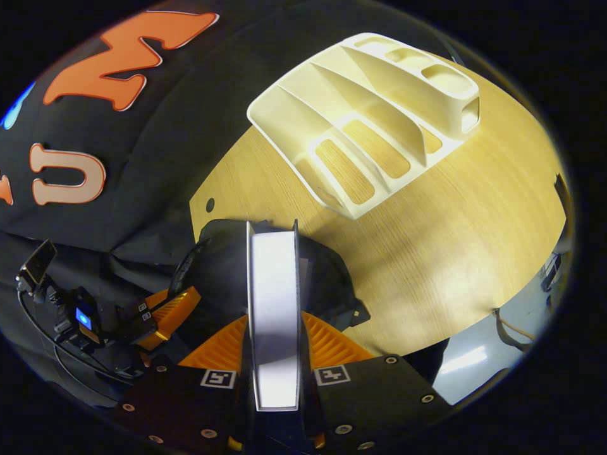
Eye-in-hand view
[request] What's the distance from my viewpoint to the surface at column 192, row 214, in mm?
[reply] 691mm
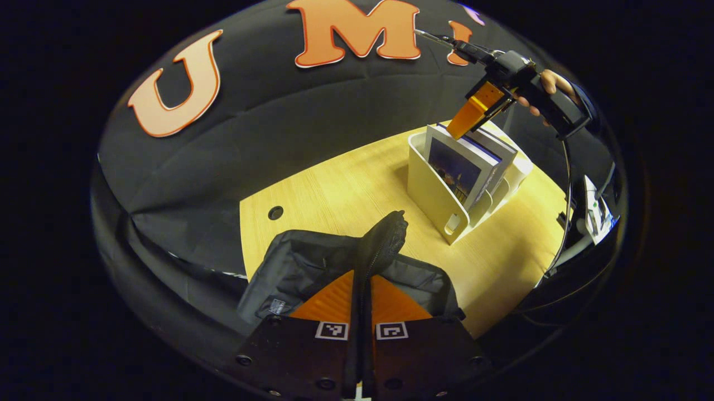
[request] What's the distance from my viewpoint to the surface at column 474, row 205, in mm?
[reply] 313mm
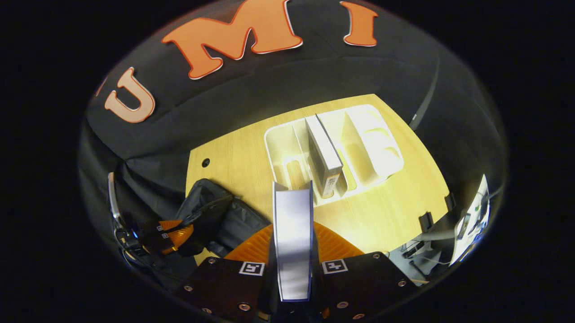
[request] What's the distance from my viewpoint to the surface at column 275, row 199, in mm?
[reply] 123mm
